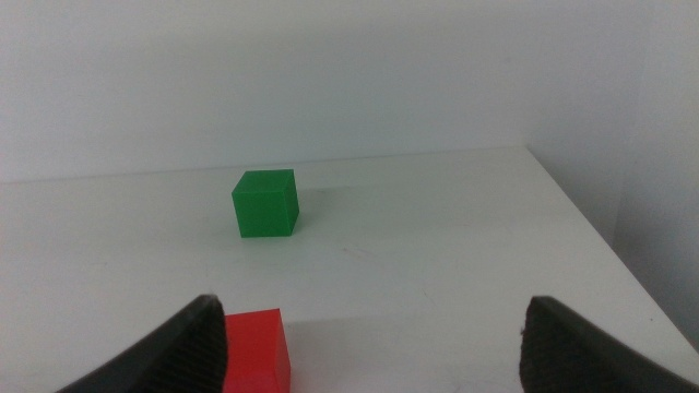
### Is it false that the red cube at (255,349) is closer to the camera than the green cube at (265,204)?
No.

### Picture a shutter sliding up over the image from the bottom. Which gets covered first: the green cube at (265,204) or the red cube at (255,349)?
The red cube.

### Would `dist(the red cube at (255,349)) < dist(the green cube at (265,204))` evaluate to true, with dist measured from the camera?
Yes.

